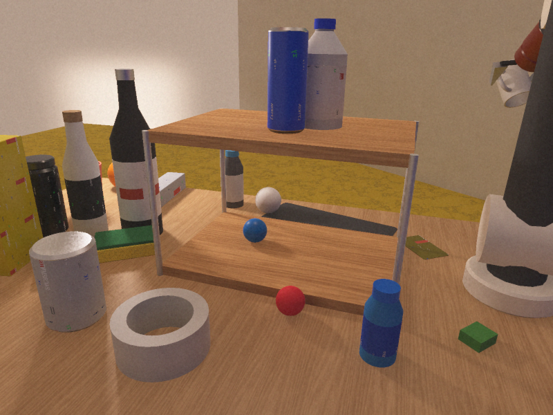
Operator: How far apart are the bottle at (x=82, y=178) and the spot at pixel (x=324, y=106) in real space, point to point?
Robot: 443 mm
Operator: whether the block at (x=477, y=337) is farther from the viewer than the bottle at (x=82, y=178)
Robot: no
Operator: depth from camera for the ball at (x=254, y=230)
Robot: 695 mm
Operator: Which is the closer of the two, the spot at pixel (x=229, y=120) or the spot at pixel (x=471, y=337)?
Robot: the spot at pixel (x=471, y=337)
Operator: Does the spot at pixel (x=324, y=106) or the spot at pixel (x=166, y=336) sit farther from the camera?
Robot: the spot at pixel (x=324, y=106)
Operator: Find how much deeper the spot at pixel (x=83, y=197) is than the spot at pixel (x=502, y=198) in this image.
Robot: 154 mm
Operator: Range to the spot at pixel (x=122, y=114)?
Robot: 687 mm
